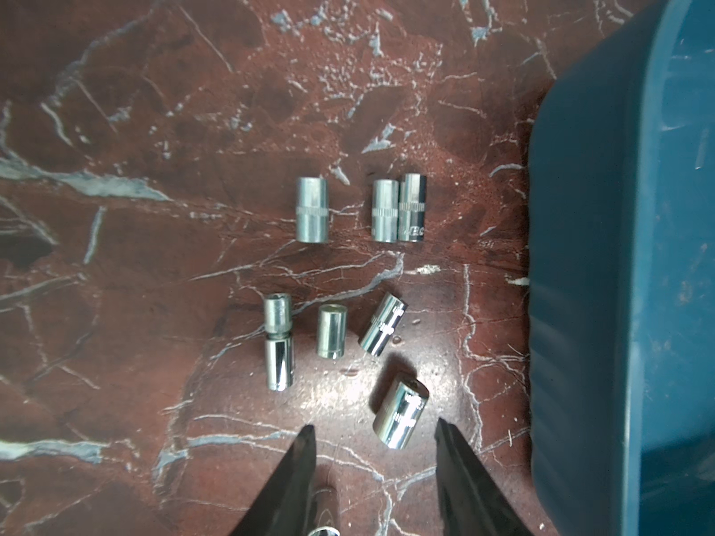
**From the fingertips, how far forward (along the gripper axis) is the chrome socket seen at (389,313)? No need to be exact.**
around 4 centimetres

**Work out whether, in its camera frame, the gripper shifts up or down to point straight at the chrome socket seen at (389,313).**
up

